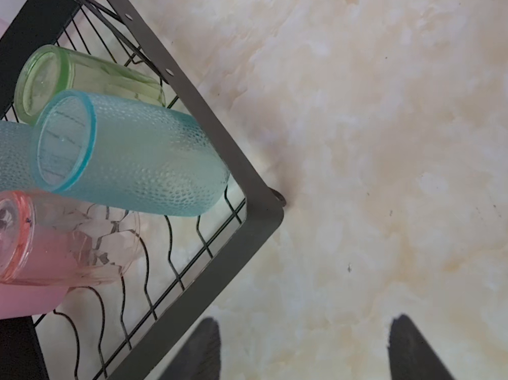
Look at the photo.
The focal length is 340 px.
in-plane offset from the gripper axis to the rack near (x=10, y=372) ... 26 centimeters to the left, 22 centimeters down.
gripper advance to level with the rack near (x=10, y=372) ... 12 centimeters.
